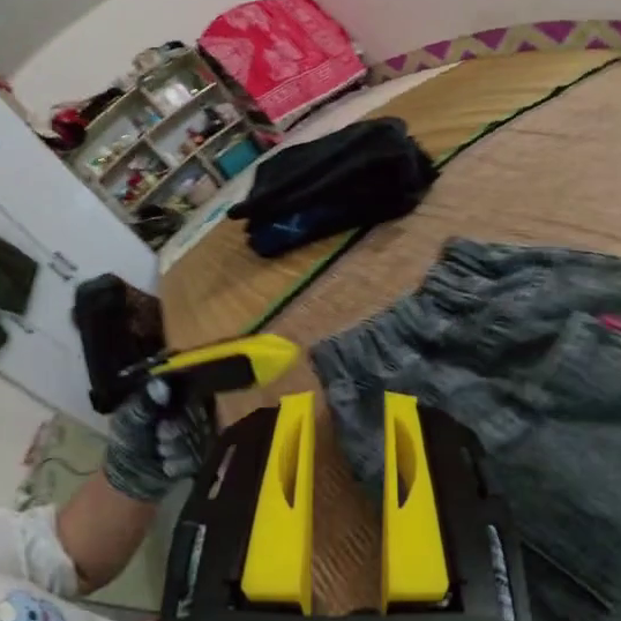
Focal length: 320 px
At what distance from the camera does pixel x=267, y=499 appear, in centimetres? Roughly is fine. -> 7 centimetres
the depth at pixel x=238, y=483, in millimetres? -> 76 millimetres
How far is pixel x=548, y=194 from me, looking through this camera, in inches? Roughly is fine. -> 14 inches
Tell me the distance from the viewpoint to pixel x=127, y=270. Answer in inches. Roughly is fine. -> 79 inches
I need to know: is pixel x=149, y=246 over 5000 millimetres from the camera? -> No
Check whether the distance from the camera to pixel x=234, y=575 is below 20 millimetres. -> No
